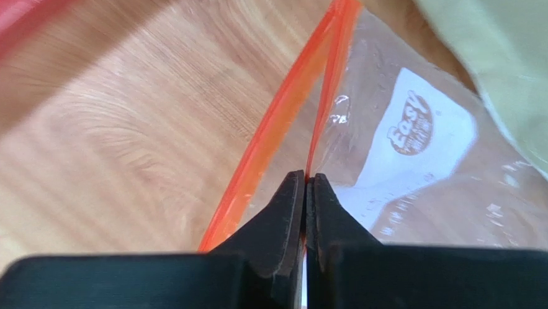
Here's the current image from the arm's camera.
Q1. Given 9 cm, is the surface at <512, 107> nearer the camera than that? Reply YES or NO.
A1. NO.

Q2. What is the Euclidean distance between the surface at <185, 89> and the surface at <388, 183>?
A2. 13.9 cm.

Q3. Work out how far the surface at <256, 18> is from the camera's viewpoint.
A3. 22.6 cm.

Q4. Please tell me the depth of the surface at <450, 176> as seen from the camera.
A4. 26.0 cm.

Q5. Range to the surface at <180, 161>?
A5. 24.1 cm.

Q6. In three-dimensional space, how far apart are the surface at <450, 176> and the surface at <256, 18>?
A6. 16.1 cm.

